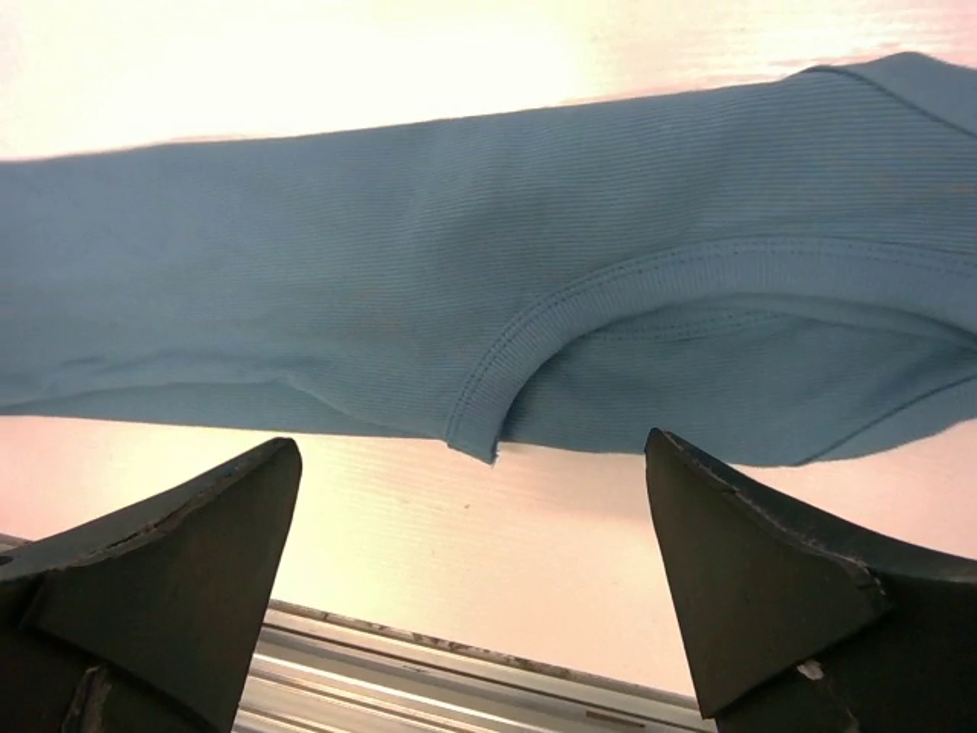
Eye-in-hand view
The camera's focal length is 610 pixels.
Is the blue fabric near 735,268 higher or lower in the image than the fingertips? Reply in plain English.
The blue fabric near 735,268 is higher in the image.
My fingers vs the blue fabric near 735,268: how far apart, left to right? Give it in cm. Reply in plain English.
Should be 8.6 cm right.
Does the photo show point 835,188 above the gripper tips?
Yes.
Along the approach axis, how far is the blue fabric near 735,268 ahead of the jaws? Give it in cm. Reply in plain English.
About 7.1 cm.
